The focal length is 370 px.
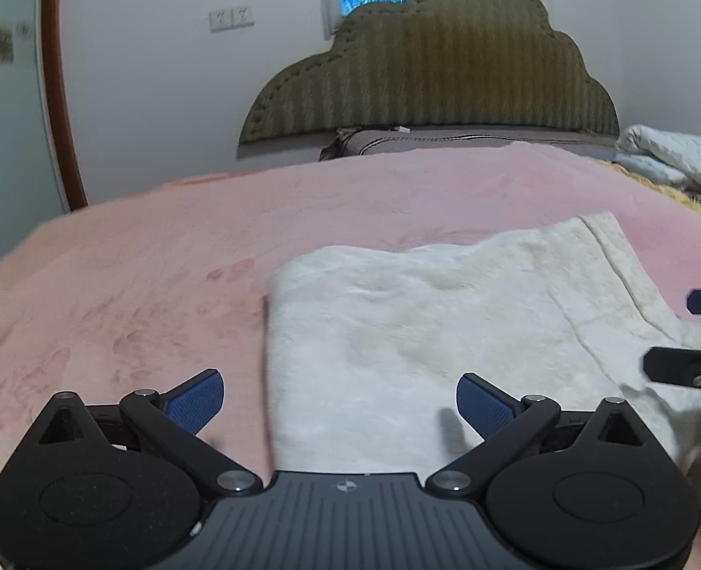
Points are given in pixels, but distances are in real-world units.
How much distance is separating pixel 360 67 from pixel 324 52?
0.504 ft

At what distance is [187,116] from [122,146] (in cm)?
29.0

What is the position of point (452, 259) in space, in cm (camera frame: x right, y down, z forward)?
(7.5, -1.8, 26.4)

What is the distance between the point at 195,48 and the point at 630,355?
1533 millimetres

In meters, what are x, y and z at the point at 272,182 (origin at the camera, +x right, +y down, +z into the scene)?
(-0.124, -0.164, 0.571)

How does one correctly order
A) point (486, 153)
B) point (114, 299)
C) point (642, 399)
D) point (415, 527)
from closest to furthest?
1. point (415, 527)
2. point (642, 399)
3. point (114, 299)
4. point (486, 153)

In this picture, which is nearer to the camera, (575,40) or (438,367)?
(438,367)

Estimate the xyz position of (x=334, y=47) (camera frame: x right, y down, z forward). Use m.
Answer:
(-0.060, -0.912, 1.211)

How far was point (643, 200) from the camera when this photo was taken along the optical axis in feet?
1.579

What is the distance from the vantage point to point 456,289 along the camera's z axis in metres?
0.246

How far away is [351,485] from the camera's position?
0.061 m

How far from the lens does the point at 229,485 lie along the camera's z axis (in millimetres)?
60

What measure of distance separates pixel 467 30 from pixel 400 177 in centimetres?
119.6

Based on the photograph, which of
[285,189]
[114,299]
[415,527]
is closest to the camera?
[415,527]

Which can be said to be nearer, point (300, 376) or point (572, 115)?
point (300, 376)

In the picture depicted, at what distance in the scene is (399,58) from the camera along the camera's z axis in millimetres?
1260

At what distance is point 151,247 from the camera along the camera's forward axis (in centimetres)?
38.2

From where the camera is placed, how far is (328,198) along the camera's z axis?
1.635 feet

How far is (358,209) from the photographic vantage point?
456mm

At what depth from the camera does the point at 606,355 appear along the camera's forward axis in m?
0.187

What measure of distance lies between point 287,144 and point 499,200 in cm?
109.0

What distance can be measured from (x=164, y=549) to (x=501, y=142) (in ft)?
4.897
